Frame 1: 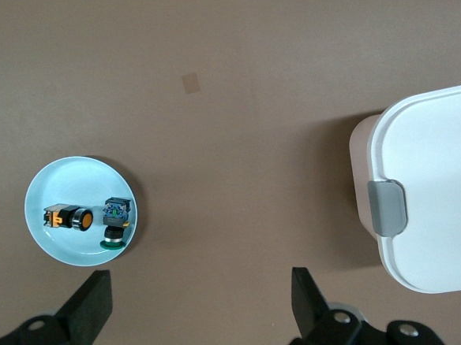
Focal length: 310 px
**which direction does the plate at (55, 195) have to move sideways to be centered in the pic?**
Right.

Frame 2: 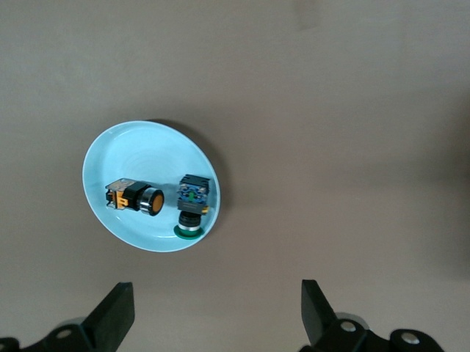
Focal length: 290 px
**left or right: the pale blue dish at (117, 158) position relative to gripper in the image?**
Left.

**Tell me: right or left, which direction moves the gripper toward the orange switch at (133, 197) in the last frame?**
Left.

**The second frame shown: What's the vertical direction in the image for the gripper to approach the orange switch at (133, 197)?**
Up.

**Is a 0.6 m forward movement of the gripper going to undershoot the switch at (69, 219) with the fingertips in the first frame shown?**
No.

